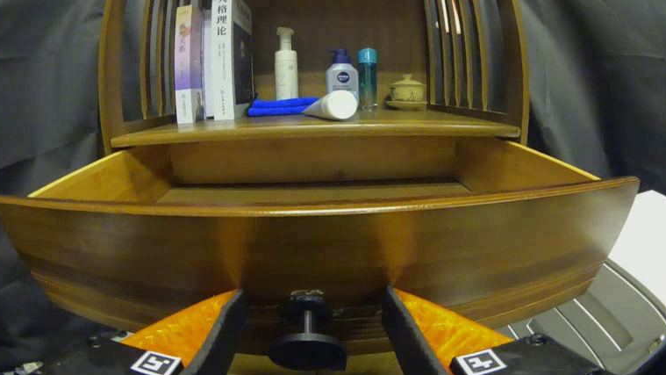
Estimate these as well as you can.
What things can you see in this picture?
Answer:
There are books, several bottles, a white tube, a blue cloth, a small lidded pot and a wooden cabinet with an open drawer, plus gripper fingers at the bottom.
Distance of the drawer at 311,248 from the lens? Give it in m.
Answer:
roughly 0.130 m
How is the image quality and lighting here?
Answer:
The scene is lit well enough to make things out, though the picture is a little soft and has wide-angle distortion.
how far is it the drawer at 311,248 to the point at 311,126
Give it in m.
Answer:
roughly 0.202 m
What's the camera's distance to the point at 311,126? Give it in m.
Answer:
roughly 0.301 m
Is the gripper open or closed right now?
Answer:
It's open.
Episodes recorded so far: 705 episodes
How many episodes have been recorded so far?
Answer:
705 episodes
